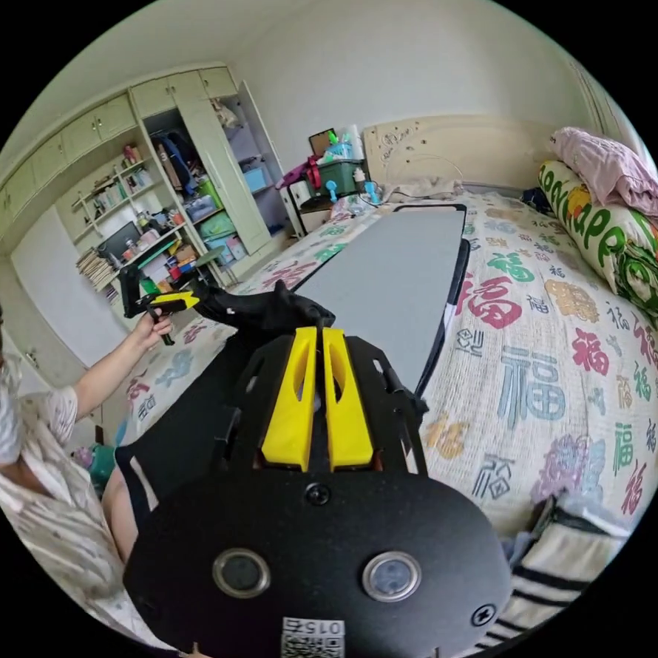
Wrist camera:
- lens-to-spot at (497, 274) distance: 69.6 centimetres
- Distance (the spot at (396, 233), the spot at (497, 274)): 73.7 centimetres
- the spot at (177, 383)–the spot at (470, 282) distance: 133.2 centimetres
